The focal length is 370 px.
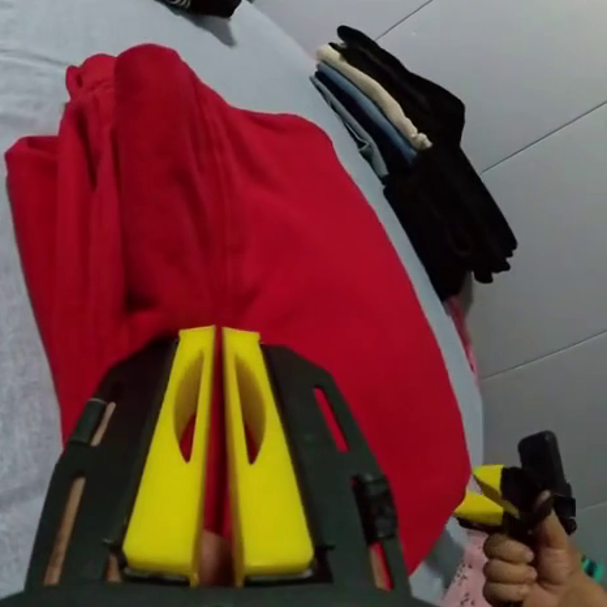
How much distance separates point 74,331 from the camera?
0.140 m

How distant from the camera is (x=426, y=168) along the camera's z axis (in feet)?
2.650

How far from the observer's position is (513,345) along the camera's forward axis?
116.1cm

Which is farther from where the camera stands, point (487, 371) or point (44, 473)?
point (487, 371)

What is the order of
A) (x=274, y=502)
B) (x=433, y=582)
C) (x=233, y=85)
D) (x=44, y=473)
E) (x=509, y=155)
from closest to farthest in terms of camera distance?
(x=274, y=502) → (x=44, y=473) → (x=433, y=582) → (x=233, y=85) → (x=509, y=155)

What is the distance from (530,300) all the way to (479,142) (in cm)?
52.2

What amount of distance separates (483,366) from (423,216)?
0.666 meters

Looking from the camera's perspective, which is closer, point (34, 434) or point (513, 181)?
point (34, 434)

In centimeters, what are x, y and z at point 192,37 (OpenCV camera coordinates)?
(-14.5, -41.2, 46.5)

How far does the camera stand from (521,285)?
1.124 m

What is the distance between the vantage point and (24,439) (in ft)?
0.396

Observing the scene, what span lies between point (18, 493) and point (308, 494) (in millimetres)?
132

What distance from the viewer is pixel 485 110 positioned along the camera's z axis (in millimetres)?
1067

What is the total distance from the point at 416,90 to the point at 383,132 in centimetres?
13.2

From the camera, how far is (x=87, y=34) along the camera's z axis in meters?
0.280

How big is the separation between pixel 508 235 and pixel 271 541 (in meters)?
0.918

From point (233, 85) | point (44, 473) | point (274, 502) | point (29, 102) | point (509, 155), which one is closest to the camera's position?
point (274, 502)

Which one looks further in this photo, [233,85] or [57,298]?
[233,85]

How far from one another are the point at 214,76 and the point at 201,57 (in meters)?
0.041

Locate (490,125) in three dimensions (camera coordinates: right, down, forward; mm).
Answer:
(628, -574, 1072)

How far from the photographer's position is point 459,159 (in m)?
0.811

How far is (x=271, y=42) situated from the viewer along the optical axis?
797 millimetres

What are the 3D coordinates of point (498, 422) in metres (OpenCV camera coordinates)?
(0.721, 0.401, 1.211)
